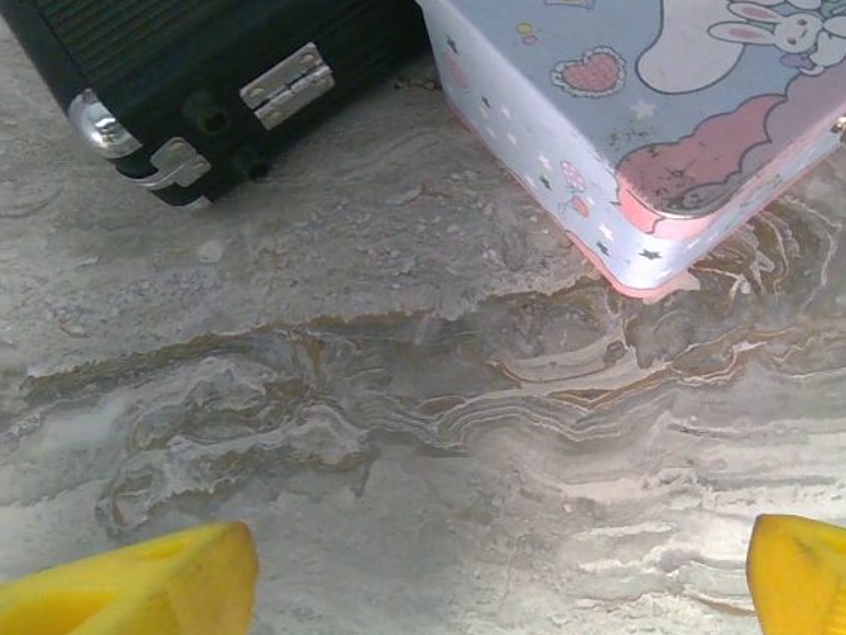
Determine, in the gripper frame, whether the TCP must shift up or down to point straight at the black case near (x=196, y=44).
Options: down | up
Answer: up
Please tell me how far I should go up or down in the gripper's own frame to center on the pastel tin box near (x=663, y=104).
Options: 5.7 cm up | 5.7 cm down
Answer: 5.7 cm up
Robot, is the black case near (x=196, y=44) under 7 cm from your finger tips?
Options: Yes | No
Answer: No
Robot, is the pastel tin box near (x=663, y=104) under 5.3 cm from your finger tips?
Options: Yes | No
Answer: No
